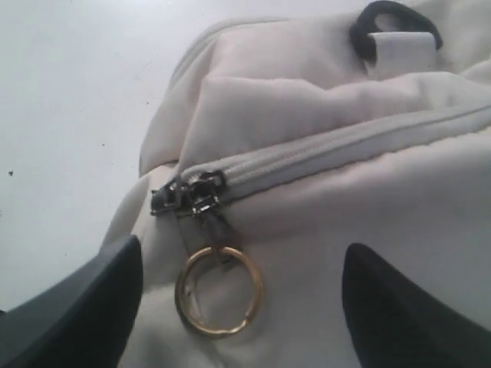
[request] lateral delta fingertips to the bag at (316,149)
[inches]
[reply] 1.0 in to the right
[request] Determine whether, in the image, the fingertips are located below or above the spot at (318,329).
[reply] above
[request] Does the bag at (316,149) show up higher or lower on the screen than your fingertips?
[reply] higher
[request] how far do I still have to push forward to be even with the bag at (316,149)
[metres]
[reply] roughly 0.024 m
